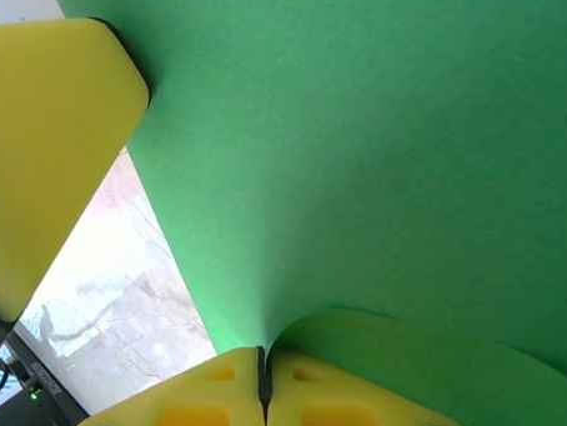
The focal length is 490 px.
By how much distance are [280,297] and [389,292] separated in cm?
2.4

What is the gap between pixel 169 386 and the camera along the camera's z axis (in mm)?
76

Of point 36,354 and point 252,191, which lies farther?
point 36,354

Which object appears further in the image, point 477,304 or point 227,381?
point 227,381

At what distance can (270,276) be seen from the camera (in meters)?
0.082

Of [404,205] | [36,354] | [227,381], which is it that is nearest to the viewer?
[404,205]

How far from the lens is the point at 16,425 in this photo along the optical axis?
0.364 m

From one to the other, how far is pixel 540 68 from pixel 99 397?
28.7 centimetres

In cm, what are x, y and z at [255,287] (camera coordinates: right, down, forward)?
(-0.5, 1.3, 8.8)

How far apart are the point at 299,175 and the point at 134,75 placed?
0.030 m

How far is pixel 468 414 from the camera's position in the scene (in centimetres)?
6.3

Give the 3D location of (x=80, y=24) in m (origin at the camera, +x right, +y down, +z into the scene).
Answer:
(-0.028, -0.026, 0.066)

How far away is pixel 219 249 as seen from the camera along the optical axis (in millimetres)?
90

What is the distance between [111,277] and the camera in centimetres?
14.5

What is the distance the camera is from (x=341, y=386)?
76 millimetres

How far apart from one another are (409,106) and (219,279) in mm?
59

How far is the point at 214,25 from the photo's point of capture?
0.195 feet

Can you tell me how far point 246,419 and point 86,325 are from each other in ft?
0.517

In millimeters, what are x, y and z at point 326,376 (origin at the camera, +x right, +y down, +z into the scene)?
(7, 26, 79)

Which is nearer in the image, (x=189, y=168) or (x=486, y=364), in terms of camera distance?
(x=486, y=364)

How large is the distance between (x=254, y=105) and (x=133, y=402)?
0.046 m

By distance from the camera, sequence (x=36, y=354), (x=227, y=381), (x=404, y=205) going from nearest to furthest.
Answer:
(x=404, y=205)
(x=227, y=381)
(x=36, y=354)

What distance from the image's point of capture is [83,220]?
137 millimetres
